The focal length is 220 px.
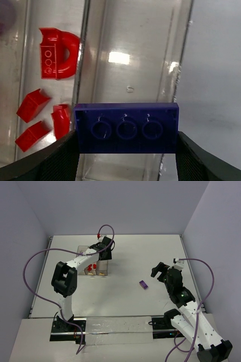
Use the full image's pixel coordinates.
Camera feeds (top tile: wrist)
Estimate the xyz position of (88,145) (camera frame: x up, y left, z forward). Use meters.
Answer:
(-0.034, 0.020, 0.134)

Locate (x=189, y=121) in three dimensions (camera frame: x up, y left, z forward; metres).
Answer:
(-0.033, -0.073, 0.227)

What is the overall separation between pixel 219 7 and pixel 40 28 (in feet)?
0.56

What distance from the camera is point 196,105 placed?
0.736 ft

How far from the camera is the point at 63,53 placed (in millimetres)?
228

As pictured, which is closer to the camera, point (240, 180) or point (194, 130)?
point (240, 180)

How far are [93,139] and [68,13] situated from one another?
0.15 meters

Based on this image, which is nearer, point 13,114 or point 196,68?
point 196,68

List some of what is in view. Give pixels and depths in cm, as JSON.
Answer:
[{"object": "purple brick", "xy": [126, 127], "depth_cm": 12.8}]

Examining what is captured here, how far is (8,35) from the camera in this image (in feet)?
0.75

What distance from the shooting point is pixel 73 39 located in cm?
22.5

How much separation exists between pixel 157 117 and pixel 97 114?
3.5cm

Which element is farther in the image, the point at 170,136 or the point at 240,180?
the point at 170,136

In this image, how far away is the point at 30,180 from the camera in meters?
0.08

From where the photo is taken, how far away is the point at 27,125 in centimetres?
24.8

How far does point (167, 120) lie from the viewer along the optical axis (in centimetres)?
12.5

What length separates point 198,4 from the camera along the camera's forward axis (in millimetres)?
216

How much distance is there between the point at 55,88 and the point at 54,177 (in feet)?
0.50
